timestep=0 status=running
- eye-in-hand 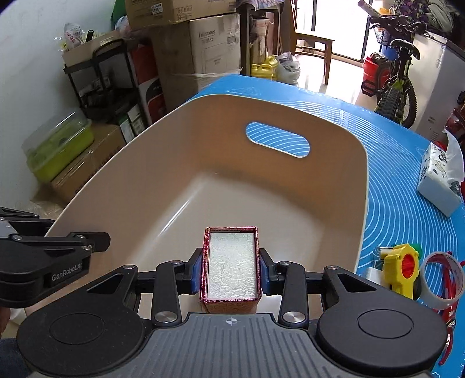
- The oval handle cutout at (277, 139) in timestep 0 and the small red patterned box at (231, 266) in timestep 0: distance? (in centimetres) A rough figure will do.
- ~31 centimeters
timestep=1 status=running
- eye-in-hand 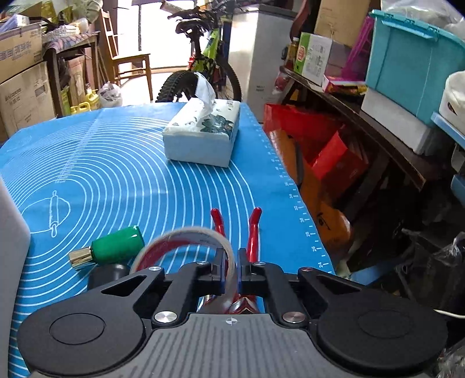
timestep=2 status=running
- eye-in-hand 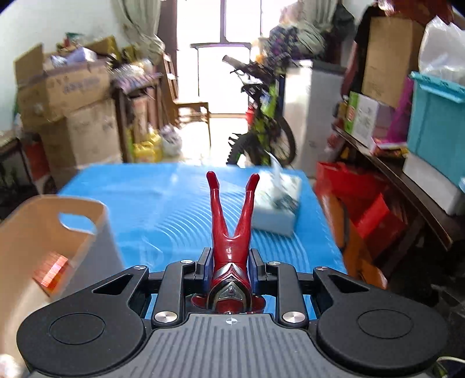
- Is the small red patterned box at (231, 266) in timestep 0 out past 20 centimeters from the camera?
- no
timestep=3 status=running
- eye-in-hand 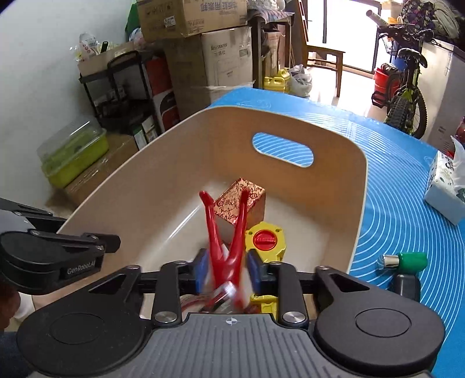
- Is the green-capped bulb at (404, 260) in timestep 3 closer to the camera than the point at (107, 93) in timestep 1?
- yes
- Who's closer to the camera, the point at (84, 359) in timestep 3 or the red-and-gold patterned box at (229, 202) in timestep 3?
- the point at (84, 359) in timestep 3
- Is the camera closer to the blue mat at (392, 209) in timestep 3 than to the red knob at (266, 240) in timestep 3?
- no
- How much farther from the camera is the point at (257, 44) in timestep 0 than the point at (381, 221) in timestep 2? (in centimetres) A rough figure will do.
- 56 centimeters
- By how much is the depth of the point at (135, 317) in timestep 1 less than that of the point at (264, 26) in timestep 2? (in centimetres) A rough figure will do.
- 220 centimeters
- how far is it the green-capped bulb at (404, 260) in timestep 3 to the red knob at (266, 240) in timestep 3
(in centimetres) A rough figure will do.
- ~18 centimeters
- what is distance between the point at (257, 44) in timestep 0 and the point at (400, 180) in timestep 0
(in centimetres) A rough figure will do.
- ~142 centimeters
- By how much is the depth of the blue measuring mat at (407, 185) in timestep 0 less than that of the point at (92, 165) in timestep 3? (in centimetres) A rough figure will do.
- 52 centimeters
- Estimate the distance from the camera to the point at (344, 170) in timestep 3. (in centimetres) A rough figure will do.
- ~22 centimeters
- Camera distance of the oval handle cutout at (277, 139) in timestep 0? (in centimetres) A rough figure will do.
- ~37 centimeters
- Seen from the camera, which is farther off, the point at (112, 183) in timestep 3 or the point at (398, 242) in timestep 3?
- the point at (398, 242) in timestep 3
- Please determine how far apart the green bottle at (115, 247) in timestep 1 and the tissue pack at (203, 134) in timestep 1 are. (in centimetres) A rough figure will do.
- ~17 centimeters
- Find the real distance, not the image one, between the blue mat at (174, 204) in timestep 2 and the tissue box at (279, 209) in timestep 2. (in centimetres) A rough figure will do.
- ~23 centimeters
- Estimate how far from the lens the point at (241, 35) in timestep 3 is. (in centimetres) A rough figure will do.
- ~86 centimeters
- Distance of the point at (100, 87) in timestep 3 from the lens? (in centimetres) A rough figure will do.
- ~96 centimeters
